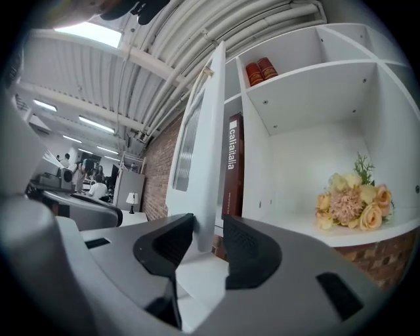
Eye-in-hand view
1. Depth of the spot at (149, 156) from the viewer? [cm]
240.6cm
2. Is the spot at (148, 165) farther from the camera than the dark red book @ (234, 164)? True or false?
true
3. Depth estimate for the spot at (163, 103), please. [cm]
143.8cm
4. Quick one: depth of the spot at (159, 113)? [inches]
60.0in
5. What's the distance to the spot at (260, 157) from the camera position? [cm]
22.8cm
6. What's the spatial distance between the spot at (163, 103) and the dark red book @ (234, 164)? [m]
1.849m
